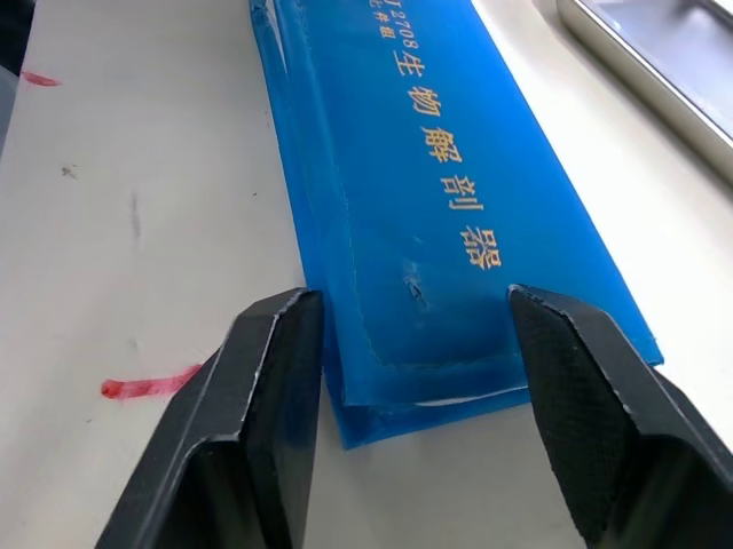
If I'm looking through this camera, how far away is pixel (323, 311)? [inches] Format: JSON
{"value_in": 3.9}
Between pixel (368, 495) and pixel (148, 264), how far is it? [inches] Format: JSON
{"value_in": 2.8}
Who's farther from the camera here, the pack located at (425, 195) or pixel (83, 492)? Format: JSON
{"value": "pack located at (425, 195)"}
